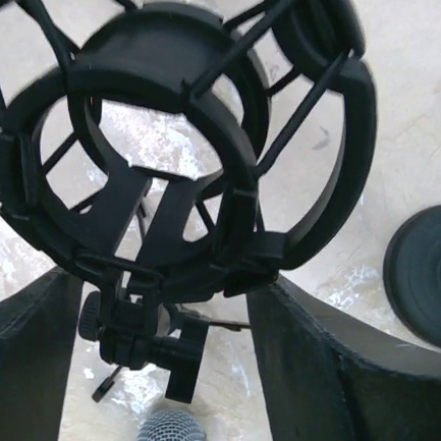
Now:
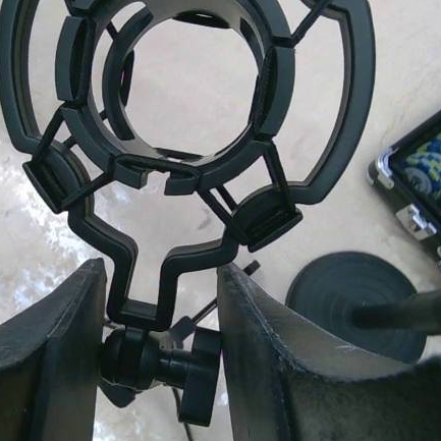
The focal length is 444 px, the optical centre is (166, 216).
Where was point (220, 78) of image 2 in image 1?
out of view
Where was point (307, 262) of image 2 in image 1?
[424, 207]
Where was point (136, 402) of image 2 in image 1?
[215, 306]
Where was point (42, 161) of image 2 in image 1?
on the gripper
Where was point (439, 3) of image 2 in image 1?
out of view
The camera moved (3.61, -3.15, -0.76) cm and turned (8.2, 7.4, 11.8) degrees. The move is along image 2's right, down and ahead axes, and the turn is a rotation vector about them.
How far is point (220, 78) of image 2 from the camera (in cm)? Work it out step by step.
Match in image 1: out of view, so can't triangulate
Estimated depth ≈ 41.9 cm
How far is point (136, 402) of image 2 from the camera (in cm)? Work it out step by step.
Match in image 1: (215, 306)
Lens distortion: small
With the camera's turn undone = (215, 306) rotated by (-8.2, -7.4, -11.8) degrees = (183, 367)
Disparity in x = 183 - 136 = 47 px
Pixels from centre = 183 - 166 = 17 px
Depth = (focal length · move right - pixels from centre · move ahead) / disparity = (444 · 3.61 - 17 · (-0.76)) / 47 = (1602.84 - (-12.92)) / 47 = 1615.76 / 47 = 34.4 cm
